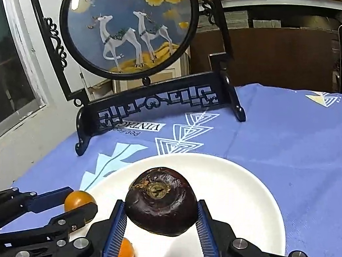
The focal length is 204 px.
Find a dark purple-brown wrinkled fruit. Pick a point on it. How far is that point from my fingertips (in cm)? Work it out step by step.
Where the fingertips would meet: pixel (163, 209), depth ≈ 12.9 cm
Dark purple-brown wrinkled fruit: pixel (160, 200), depth ≈ 11.2 cm
Ahead = object depth - fingertip depth = 11.2 - 12.9 = -1.7 cm
Right of the fingertips ≈ -0.1 cm
Down from the fingertips ≈ -1.0 cm
Straight-line distance = √(ahead² + right² + down²) = √((-1.7)² + (-0.1)² + (-1.0)²) = 2.0 cm
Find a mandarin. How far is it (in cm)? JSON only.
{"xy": [125, 254], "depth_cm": 18.8}
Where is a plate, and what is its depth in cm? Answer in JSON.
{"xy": [255, 193], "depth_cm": 21.0}
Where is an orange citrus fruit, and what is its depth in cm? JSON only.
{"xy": [80, 199], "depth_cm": 19.1}
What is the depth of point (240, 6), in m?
0.822
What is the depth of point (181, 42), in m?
0.382
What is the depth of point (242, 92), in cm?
50.9
